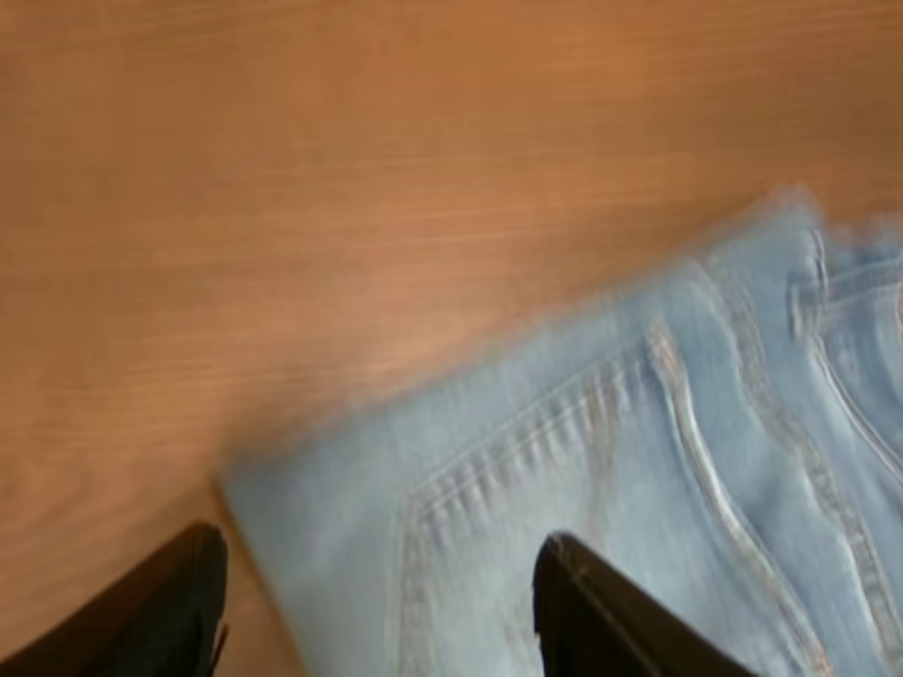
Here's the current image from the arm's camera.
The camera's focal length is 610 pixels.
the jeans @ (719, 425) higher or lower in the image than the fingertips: Higher
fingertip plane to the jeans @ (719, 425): 0.17 m
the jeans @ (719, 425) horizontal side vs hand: Right
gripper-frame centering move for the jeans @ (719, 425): Right 0.16 m / down 0.09 m
